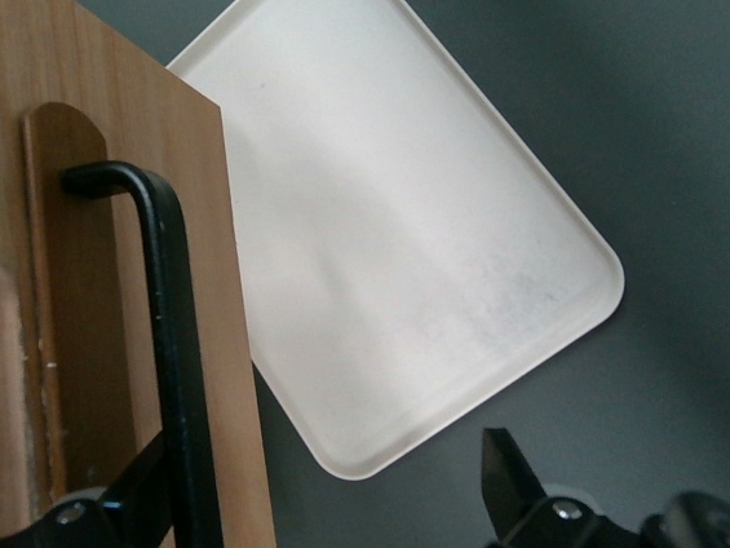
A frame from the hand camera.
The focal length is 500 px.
> From where this photo was taken, how far away is the point at <235, 411>?
20.9 centimeters.
> From where this photo was taken, how far away is the point at <142, 38>?
44.8 centimeters.
> From where this photo was taken, how far away is the point at <569, 69>?
35.6 centimeters.
> From where this photo was taken, how far away is the point at <547, 278>?
35.9 centimeters.
> From where this photo was taken, how far away is the point at <22, 336>?
12.5 centimeters.
> From where this photo was taken, how far away is the point at <640, 418>?
34.4 centimeters.
